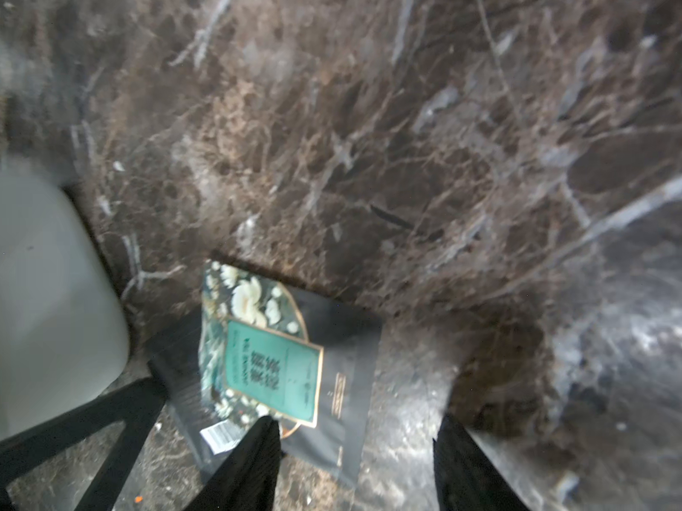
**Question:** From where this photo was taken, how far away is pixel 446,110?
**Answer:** 82 mm

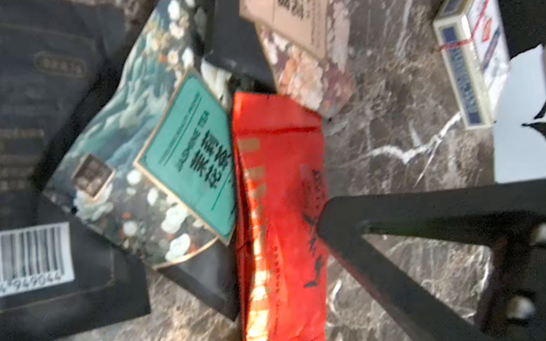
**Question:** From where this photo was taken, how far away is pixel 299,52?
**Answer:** 166 mm

